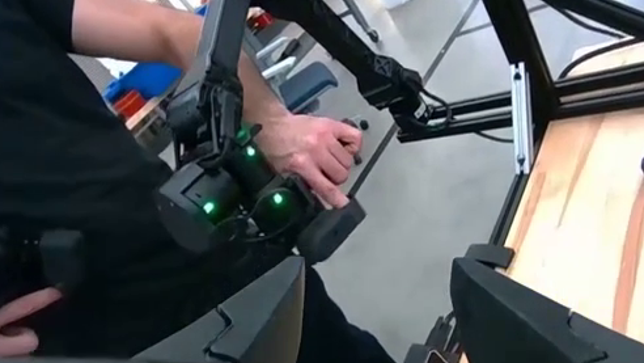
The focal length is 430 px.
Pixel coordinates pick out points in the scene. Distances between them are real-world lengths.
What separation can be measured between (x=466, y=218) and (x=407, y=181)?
0.556 m

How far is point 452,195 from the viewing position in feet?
6.824

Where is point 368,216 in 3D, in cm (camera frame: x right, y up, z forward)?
(26.5, -20.1, 238.0)

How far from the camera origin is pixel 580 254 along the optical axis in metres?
0.443

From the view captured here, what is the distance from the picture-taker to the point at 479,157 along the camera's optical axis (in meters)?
2.170

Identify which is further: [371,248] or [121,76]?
[121,76]

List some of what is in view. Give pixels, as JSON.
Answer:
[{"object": "person", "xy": [63, 134]}]

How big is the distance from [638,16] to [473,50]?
2.759 metres

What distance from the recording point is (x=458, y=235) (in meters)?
1.860

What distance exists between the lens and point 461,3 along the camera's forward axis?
3.846 m

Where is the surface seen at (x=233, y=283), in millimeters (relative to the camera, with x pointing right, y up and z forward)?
(-134, -156, 645)

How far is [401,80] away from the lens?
0.762 meters

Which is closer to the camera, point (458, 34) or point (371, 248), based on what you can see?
point (371, 248)

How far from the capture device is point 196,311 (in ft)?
1.954

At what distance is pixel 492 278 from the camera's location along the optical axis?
0.287 ft

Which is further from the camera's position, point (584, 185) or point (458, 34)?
point (458, 34)

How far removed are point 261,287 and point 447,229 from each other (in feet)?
6.386

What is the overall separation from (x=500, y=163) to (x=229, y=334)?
7.149 feet
